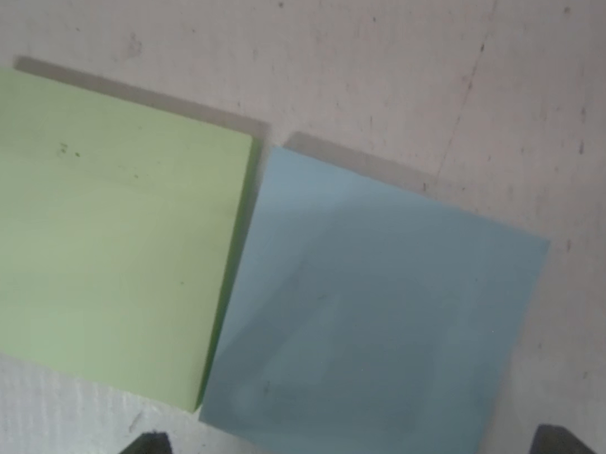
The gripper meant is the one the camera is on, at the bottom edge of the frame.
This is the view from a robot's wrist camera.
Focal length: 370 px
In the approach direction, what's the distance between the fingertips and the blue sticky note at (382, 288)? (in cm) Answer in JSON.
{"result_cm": 2.0}

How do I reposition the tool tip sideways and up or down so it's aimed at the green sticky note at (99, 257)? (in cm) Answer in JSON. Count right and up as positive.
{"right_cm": -6.6, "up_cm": 3.4}

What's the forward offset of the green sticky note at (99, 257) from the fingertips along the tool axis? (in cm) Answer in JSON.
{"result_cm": 2.7}

